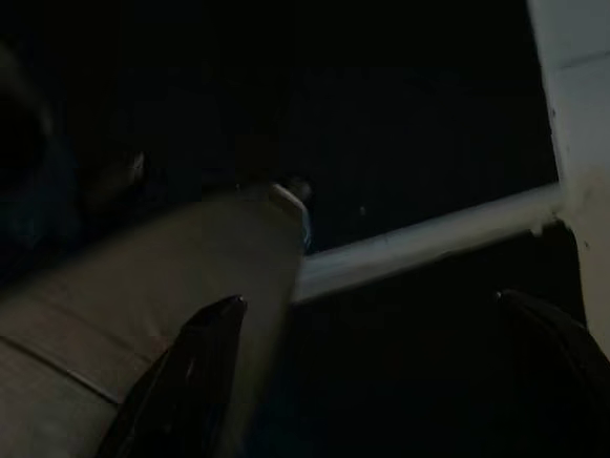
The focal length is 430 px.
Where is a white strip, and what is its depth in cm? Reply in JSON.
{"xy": [332, 270], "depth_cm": 62.6}
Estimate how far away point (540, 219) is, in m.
0.636
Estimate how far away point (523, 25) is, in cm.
59.4
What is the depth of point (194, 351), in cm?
8.4
